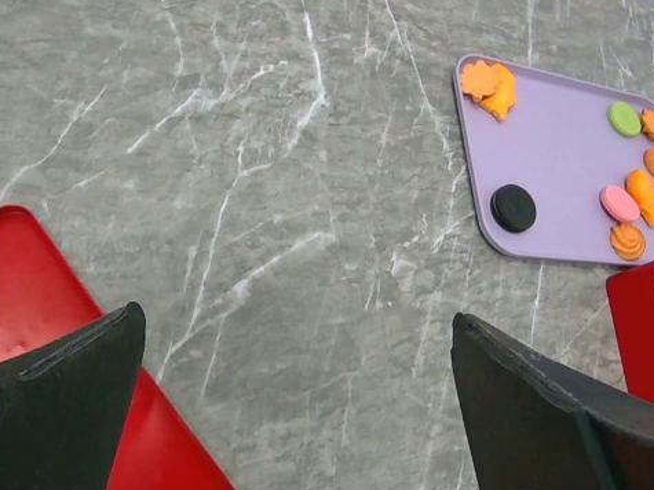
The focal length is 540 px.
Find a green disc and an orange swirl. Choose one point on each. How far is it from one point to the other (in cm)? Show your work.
Green disc: at (624, 117), depth ≈ 61.5 cm
Orange swirl: at (627, 240), depth ≈ 53.9 cm
Gap in the image plane ≈ 15.0 cm
Depth gap = 61.5 − 53.9 = 7.6 cm
Distance = √(gap in the image plane² + depth gap²) = √(15.0² + 7.6²) = 16.8 cm
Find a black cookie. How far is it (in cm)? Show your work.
Location: (514, 207)
Opposite edges: (496, 191), (530, 225)
Span in pixels = √((530 − 496)² + (225 − 191)²) = 48 px
True span ≈ 4.5 cm
Depth = focal length × true span ÷ span in pixels = 540 × 4.5 ÷ 48 = 50.6 cm
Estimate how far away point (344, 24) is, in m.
0.516
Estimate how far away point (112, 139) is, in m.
0.392
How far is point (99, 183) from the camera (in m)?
0.377
